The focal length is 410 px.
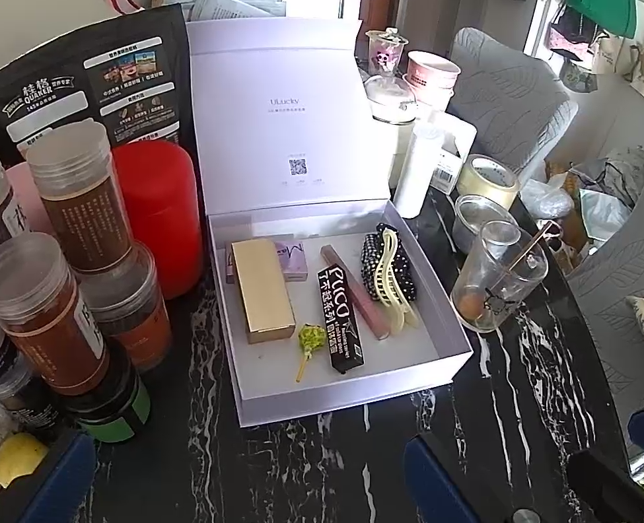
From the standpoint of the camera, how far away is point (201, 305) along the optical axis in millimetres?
423

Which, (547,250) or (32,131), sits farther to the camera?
(547,250)

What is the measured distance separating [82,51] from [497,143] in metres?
0.769

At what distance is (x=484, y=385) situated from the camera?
409 mm

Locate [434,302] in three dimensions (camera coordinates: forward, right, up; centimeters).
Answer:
(42.6, 12.2, -4.1)

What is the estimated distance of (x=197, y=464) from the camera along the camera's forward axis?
1.007 ft

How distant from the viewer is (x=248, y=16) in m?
0.533

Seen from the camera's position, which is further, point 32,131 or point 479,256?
point 479,256

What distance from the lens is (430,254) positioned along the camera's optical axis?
534 millimetres

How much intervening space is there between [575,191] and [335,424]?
2014 millimetres

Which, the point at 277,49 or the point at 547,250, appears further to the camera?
the point at 547,250

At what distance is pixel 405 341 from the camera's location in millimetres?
427

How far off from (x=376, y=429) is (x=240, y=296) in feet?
0.605

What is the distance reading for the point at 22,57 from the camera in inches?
10.54

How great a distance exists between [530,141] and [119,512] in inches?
33.38

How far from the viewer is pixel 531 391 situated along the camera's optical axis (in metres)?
0.412

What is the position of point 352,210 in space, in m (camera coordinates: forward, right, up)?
(0.496, 0.038, 0.063)
